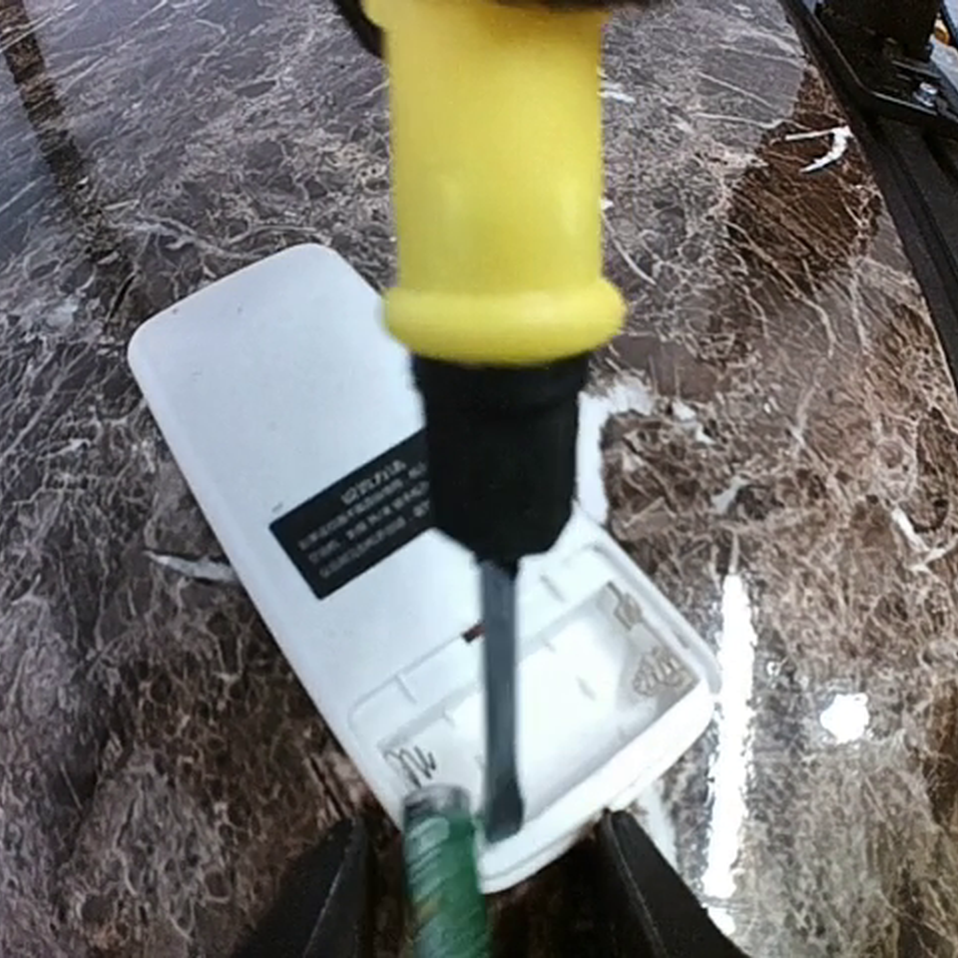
EE-frame vertical error the yellow handle near (495, 84) - up: 9.4 centimetres
the yellow handle near (495, 84) z distance from camera - 3.9 centimetres
